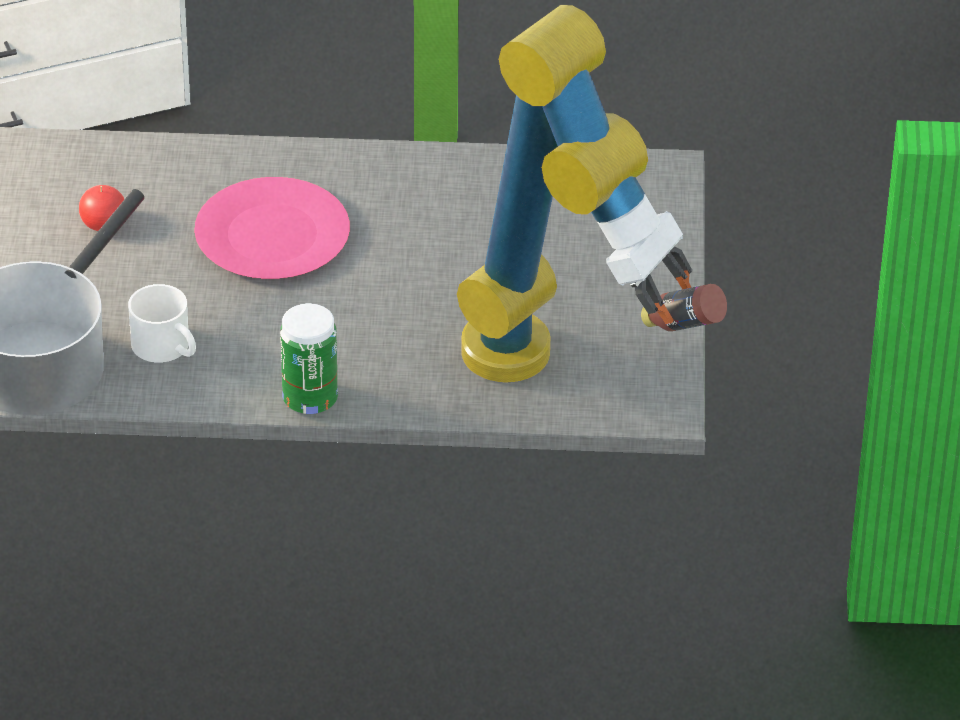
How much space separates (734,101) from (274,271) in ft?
5.51

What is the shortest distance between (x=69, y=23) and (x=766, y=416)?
1436 mm

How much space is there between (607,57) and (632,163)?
2.09 metres

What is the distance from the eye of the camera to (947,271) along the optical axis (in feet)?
18.55

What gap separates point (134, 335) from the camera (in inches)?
217.92

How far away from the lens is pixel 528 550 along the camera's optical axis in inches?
247.21

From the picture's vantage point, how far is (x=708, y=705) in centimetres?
603.7

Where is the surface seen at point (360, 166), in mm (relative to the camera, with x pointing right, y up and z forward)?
(-181, 293, 5871)

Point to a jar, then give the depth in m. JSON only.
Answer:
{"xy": [309, 359], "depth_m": 5.394}

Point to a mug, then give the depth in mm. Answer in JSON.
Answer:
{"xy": [160, 324], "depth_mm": 5499}

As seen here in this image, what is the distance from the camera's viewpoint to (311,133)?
7.05 m

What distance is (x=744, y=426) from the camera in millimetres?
6496

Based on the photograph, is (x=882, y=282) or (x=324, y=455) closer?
(x=882, y=282)

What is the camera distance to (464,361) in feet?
18.20

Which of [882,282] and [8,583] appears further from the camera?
[8,583]

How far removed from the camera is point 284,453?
21.122 ft

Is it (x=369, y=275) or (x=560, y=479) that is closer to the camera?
(x=369, y=275)

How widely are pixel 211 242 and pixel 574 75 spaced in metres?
0.83

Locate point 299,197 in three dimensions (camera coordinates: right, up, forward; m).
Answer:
(-0.270, 0.243, 5.801)
